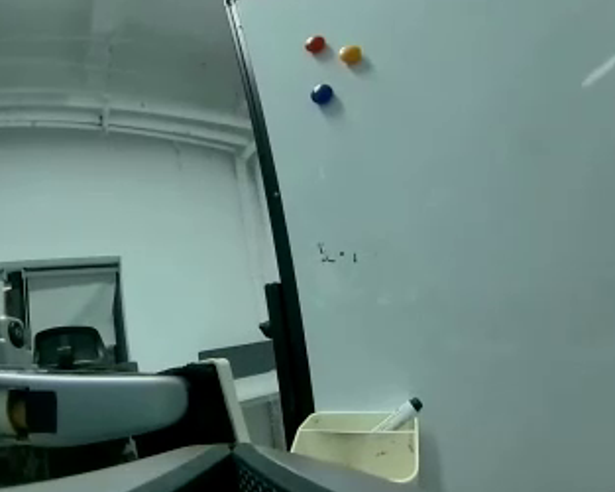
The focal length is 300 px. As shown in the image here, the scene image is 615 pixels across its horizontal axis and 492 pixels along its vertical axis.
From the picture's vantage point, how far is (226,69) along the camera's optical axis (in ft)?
8.33

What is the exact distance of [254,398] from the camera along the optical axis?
161.4 cm

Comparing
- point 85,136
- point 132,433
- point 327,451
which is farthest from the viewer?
point 85,136

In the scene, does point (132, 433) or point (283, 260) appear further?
point (283, 260)

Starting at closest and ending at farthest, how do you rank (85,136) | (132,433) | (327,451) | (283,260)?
(132,433)
(327,451)
(283,260)
(85,136)

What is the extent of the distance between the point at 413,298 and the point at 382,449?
15.9 cm

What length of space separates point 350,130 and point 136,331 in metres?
1.92

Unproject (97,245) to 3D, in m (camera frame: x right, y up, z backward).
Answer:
(-1.419, 0.059, -1.721)

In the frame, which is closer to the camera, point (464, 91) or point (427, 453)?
point (427, 453)

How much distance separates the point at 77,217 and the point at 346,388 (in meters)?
2.15

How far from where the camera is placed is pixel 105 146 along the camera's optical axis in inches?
75.99

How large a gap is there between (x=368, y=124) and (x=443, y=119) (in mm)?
88

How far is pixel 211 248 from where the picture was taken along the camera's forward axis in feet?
7.36

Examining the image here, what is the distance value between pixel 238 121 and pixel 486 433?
2573mm

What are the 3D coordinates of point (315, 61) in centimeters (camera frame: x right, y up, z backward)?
(2.0, 26.6, -41.8)

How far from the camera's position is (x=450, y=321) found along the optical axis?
11.95 inches

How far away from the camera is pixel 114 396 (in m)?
0.10

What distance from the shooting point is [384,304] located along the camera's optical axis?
329mm

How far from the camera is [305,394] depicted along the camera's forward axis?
33.0 centimetres

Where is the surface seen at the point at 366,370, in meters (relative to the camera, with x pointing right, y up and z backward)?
(0.070, -0.137, -0.319)

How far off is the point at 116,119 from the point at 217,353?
185.3 centimetres

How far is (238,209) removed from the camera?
8.222ft

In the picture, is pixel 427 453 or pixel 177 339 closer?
pixel 427 453
